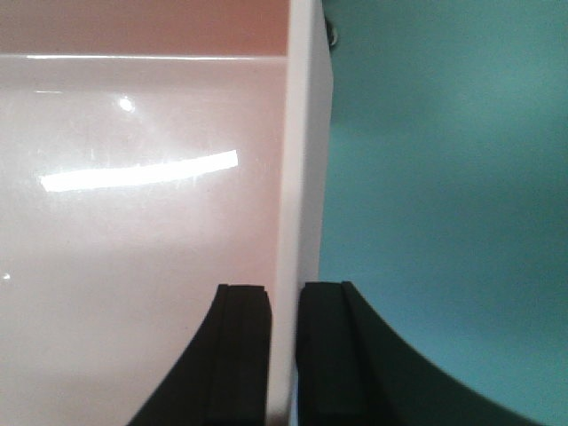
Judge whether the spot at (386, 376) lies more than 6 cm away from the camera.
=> yep
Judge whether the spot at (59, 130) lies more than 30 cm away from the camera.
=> nope
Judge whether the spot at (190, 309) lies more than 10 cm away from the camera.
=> yep
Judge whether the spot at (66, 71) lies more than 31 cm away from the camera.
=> nope
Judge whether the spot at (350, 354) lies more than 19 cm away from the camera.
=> nope
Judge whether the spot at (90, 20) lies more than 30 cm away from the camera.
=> nope
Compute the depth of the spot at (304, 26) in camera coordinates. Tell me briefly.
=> Approximately 10.9 cm.
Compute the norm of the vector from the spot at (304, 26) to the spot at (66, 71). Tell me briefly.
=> Straight line: 15.0 cm.
